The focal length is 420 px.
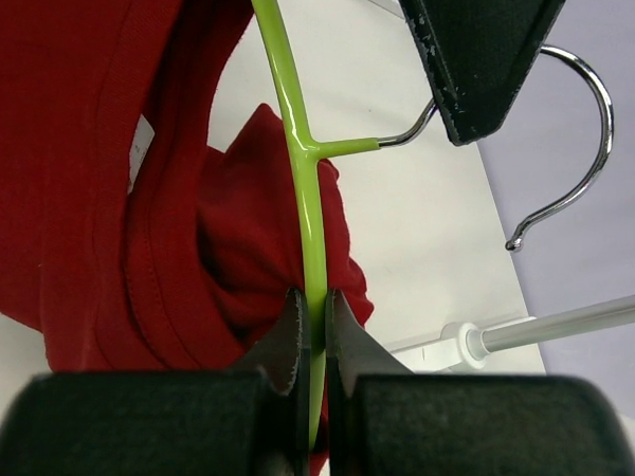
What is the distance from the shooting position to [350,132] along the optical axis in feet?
1.651

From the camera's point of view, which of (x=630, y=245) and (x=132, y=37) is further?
(x=630, y=245)

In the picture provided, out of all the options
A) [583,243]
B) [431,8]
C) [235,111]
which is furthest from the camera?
[583,243]

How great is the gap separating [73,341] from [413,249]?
1.367 feet

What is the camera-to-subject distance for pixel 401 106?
0.603 m

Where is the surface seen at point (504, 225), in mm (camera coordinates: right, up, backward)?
(314, 20, -689)

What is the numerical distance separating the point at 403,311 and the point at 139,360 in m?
0.362

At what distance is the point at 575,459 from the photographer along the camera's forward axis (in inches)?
1.15

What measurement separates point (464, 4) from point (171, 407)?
10.3 cm

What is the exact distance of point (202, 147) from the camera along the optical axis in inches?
5.45

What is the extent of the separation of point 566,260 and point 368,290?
0.367 metres

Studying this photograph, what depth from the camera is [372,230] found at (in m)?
0.469

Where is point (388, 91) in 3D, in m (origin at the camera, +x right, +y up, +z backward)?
(0.102, 0.209, -0.592)

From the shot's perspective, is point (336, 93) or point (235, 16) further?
point (336, 93)

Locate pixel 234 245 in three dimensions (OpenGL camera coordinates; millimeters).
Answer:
(-28, -3, -140)

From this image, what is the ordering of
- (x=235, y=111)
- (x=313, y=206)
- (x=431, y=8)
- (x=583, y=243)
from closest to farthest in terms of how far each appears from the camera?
(x=431, y=8) < (x=313, y=206) < (x=235, y=111) < (x=583, y=243)

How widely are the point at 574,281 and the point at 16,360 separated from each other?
66.2 centimetres

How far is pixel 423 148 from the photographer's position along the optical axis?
601 mm

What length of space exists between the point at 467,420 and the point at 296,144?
0.347 ft

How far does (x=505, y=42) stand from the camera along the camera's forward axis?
0.099 metres

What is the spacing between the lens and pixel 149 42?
0.112 m

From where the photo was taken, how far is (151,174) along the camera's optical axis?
0.134 metres

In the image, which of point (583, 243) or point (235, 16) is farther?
point (583, 243)
